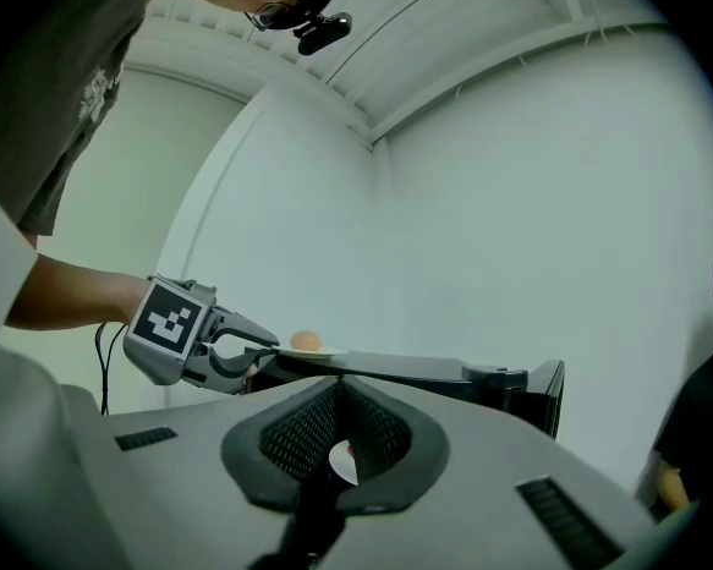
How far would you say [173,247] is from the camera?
0.462 m

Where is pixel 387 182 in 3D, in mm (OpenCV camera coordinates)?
(229, -740, 1239)

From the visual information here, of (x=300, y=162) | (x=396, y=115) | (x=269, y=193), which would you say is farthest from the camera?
(x=396, y=115)

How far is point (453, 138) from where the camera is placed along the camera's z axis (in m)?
0.922

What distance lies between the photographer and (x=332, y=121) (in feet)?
3.940

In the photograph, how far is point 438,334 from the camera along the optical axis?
81.9 cm

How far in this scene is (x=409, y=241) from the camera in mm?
1054

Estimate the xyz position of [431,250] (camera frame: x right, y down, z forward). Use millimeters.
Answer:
(396, -184, 941)

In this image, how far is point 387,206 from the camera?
3.922 feet

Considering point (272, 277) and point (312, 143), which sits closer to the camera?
point (272, 277)

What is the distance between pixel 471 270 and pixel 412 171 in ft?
2.657

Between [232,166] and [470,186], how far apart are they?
1.159 metres

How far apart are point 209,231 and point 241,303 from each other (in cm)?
30.2

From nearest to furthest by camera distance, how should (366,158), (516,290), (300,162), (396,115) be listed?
(516,290) < (300,162) < (396,115) < (366,158)

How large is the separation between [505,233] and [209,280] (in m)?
1.184

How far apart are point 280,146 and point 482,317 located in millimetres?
1322

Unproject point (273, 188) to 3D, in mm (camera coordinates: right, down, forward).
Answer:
(-393, -462, 773)

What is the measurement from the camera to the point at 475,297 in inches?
28.81

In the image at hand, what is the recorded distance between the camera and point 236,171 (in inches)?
25.81

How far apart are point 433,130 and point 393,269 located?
3.503 feet

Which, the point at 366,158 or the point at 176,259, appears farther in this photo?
the point at 366,158

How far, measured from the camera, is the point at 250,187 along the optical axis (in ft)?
2.275

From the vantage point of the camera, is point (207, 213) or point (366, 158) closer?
point (207, 213)
